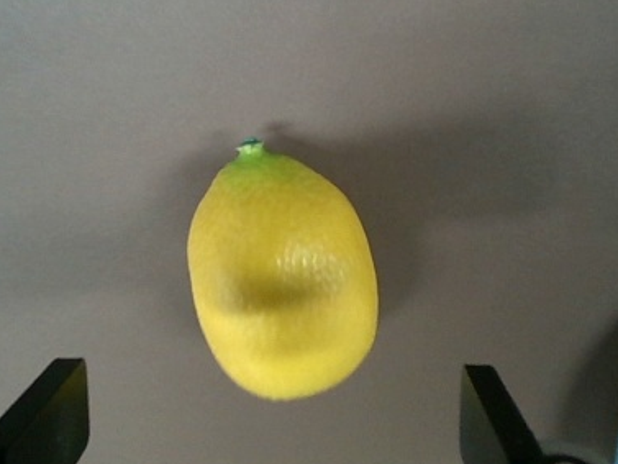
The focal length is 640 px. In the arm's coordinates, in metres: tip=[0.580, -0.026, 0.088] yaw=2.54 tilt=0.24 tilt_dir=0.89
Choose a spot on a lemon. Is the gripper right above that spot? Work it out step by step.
Lemon: at (282, 271)
Going straight down, the gripper lands at: (282, 326)
Error right in the image: about 0.000 m
Error up in the image: about 0.016 m
Image right, in the arm's axes = (cos(yaw), sin(yaw)) = (cos(2.54), sin(2.54)) = (-0.824, 0.566)
Image up, in the arm's axes = (-sin(yaw), cos(yaw)) = (-0.566, -0.824)
Move = error right * image right + error up * image up = 0.000 * (-0.824, 0.566) + 0.016 * (-0.566, -0.824) = (-0.009, -0.013) m
Goal = tip + move = (0.580, -0.026) + (-0.009, -0.013) = (0.571, -0.039) m
Distance to move = sqrt((-0.009)^2 + (-0.013)^2) = 0.016 m
Lined up (within 0.02 m)? 0.016 < 0.02, so yes
